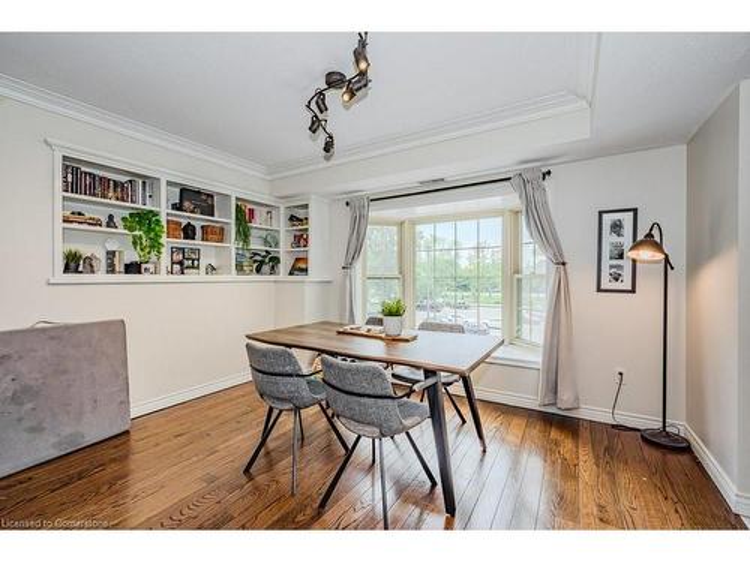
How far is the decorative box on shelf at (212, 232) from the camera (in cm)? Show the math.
Endpoints: (200, 233), (224, 233)
Physical span ≈ 25.7 cm
Apparent span = 224 - 200 = 24 px
Focal length ≈ 350 px
Depth = focal length · physical span / apparent span = 350 · 25.7 / 24 = 374.8 cm
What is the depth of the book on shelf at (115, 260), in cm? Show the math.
Endpoints: (114, 249), (114, 274)
Physical span ≈ 21.4 cm
Apparent span = 274 - 249 = 25 px
Depth = focal length · physical span / apparent span = 350 · 21.4 / 25 = 299.6 cm
